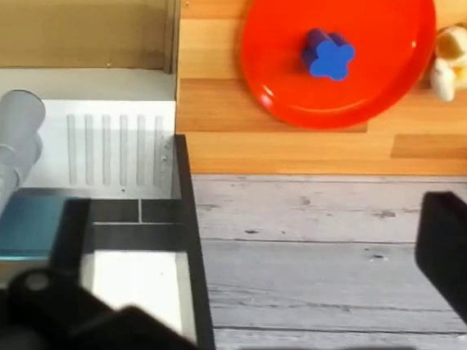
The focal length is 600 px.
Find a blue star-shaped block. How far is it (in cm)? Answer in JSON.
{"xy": [328, 56], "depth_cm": 55.1}
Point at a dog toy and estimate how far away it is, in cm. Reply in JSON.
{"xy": [454, 61], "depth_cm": 57.8}
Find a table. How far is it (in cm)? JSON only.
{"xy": [246, 151], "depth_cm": 64.3}
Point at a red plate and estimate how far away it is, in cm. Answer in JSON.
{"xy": [369, 3], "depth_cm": 56.8}
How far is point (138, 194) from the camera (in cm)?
65.7
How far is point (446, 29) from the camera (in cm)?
58.7
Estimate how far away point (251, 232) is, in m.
0.58
